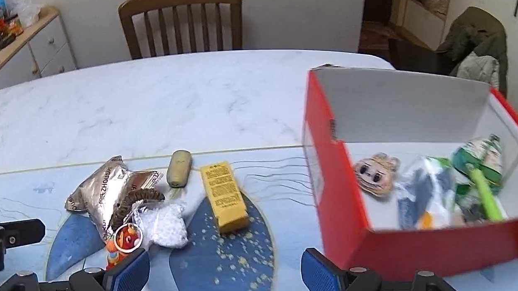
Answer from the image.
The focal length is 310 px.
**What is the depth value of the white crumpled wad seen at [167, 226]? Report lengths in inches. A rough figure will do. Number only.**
12

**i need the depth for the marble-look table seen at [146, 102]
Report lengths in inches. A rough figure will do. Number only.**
19

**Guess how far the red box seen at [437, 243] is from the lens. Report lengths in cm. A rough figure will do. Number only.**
19

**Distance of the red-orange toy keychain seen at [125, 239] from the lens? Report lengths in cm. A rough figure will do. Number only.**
28

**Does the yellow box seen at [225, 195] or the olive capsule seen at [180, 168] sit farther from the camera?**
olive capsule

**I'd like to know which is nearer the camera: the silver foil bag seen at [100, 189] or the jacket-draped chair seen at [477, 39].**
silver foil bag

